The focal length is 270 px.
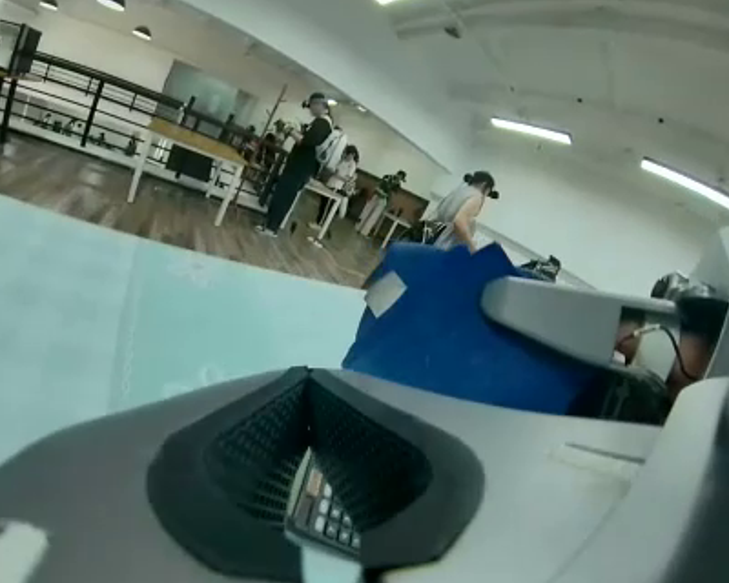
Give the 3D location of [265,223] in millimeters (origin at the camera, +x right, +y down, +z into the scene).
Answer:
(-1214, -827, 3148)

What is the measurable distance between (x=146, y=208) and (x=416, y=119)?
435.4 centimetres

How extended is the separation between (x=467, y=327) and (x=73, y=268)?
0.557 m

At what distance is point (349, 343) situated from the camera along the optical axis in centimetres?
64.9

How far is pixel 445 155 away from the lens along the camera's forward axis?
503.8cm

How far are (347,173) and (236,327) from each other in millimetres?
3876

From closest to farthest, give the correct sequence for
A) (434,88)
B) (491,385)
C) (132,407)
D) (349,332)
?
1. (491,385)
2. (132,407)
3. (349,332)
4. (434,88)

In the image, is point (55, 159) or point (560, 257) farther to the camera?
point (560, 257)

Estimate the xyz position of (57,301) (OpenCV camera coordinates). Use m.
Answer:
(-0.428, 0.040, 0.249)

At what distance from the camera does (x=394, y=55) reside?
10.757ft

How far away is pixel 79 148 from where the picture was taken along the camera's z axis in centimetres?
179.9

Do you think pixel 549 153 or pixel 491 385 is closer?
pixel 491 385

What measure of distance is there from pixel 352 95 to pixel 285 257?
264.2cm

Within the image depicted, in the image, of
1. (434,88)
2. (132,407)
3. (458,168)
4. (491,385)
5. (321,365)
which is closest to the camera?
(491,385)

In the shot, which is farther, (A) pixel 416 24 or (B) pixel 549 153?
(B) pixel 549 153

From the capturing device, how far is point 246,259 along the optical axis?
2.292m

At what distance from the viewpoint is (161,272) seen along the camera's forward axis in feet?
1.481

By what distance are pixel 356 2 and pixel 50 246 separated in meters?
4.381

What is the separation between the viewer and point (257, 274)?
0.673m

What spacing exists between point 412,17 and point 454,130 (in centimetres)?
246.1

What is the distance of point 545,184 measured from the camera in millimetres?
4171

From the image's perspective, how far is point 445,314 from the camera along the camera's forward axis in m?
0.177

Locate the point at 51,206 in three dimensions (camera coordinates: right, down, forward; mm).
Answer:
(-2223, -499, 1132)
